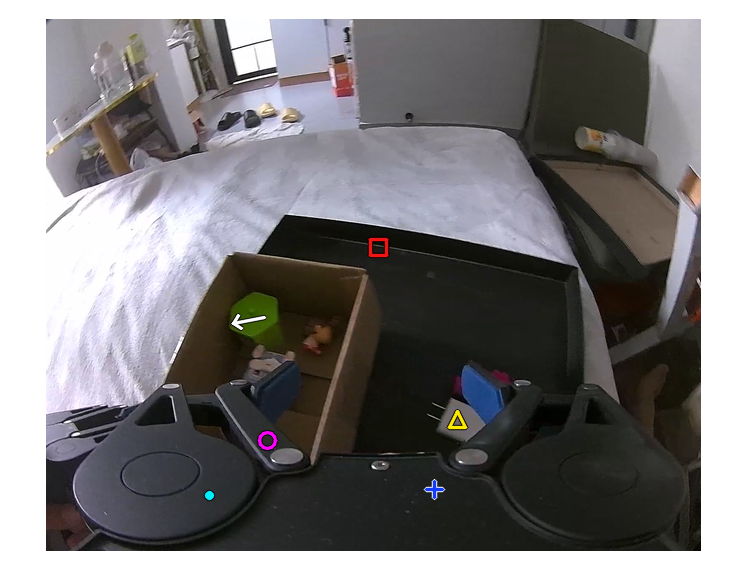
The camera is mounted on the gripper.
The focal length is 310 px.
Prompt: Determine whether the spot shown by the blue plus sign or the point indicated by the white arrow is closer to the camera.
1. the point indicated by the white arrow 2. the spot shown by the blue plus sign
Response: 2. the spot shown by the blue plus sign

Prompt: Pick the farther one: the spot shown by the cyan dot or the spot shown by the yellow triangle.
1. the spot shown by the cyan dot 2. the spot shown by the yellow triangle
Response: 2. the spot shown by the yellow triangle

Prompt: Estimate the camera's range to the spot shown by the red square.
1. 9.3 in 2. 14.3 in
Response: 2. 14.3 in

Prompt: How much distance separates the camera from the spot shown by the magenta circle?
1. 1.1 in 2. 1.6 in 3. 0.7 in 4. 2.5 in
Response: 4. 2.5 in

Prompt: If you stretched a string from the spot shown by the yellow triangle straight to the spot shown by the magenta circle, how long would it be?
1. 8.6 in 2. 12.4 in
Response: 1. 8.6 in

